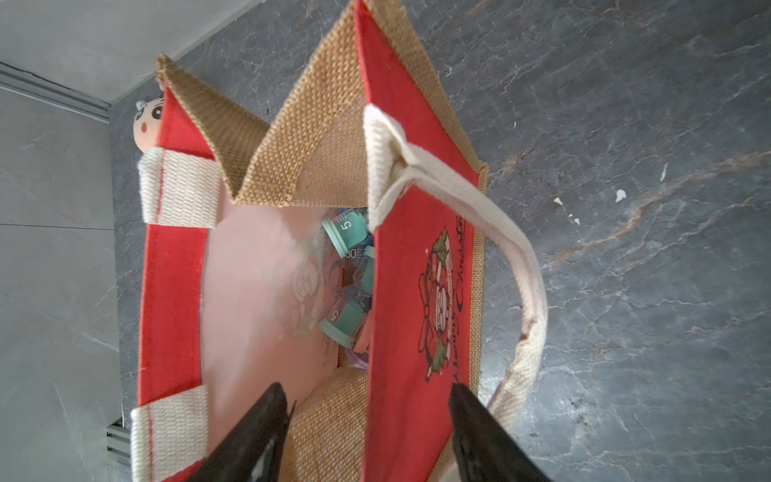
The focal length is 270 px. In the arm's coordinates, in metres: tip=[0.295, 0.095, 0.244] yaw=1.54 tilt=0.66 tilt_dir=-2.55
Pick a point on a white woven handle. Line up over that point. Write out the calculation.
White woven handle: at (402, 166)
Where the gripper would land: (374, 395)
Gap right in the picture ≈ 0.015 m
Gap up in the picture ≈ 0.070 m
Picture right, in the arm's axes = (cos(yaw), sin(yaw)) = (cos(1.54), sin(1.54)) = (0.031, 1.000)
Picture up, in the arm's axes = (-sin(yaw), cos(yaw)) = (-1.000, 0.031)
Move = gap right × picture right + gap up × picture up = 0.015 × (0.031, 1.000) + 0.070 × (-1.000, 0.031) = (-0.070, 0.017) m
Target = tip + move = (0.295, 0.095) + (-0.070, 0.017) = (0.225, 0.112) m
Distance to move = √((-0.070)² + 0.017²) = 0.072 m
Lined up to begin with (within 0.02 m)? 0.072 ≥ 0.02, so no
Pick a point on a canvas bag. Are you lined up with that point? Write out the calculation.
Canvas bag: at (277, 164)
Where the gripper would land: (374, 395)
Gap right in the picture ≈ -0.049 m
Gap up in the picture ≈ 0.083 m
Picture right, in the arm's axes = (cos(yaw), sin(yaw)) = (cos(1.54), sin(1.54)) = (0.031, 1.000)
Picture up, in the arm's axes = (-sin(yaw), cos(yaw)) = (-1.000, 0.031)
Move = gap right × picture right + gap up × picture up = -0.049 × (0.031, 1.000) + 0.083 × (-1.000, 0.031) = (-0.085, -0.046) m
Target = tip + move = (0.295, 0.095) + (-0.085, -0.046) = (0.210, 0.049) m
Distance to move = √((-0.085)² + (-0.046)²) = 0.097 m
Lined up (within 0.02 m)? 0.097 ≥ 0.02, so no
